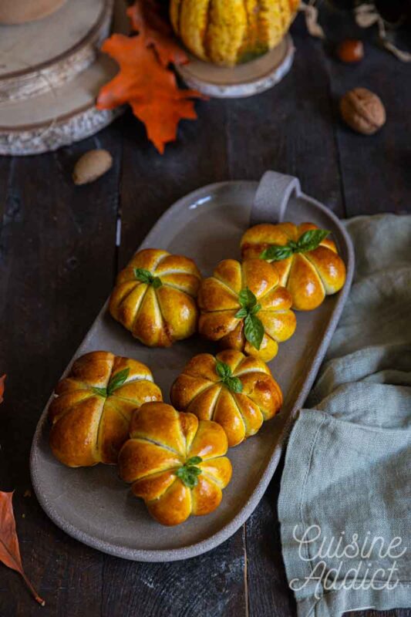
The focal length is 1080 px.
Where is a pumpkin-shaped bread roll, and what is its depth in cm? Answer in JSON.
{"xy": [174, 463], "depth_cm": 69.4}
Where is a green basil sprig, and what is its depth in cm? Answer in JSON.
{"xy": [295, 247], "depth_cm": 79.5}
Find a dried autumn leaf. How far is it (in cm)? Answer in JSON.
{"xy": [146, 89], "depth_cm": 93.1}
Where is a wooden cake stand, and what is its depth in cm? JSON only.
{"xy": [239, 74], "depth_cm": 96.2}
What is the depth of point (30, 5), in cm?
90.6
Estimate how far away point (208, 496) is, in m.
0.70
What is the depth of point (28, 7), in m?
0.91
